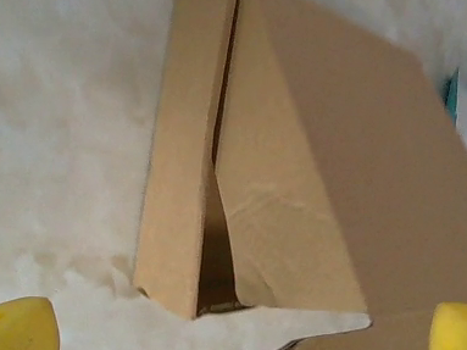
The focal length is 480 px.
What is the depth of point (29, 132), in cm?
20.3
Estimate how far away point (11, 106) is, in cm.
19.8
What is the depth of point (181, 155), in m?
0.22
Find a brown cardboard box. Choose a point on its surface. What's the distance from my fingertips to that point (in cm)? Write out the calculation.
Where the fingertips would meet: pixel (243, 324), depth ≈ 9.4 cm
Brown cardboard box: pixel (316, 184), depth ≈ 16.1 cm
Forward = object depth − fingertip depth = 16.1 − 9.4 = 6.7 cm
Right of the fingertips ≈ 2.5 cm
Down from the fingertips ≈ -2.2 cm
Straight-line distance = √(forward² + right² + down²) = √(6.7² + 2.5² + (-2.2)²) = 7.5 cm
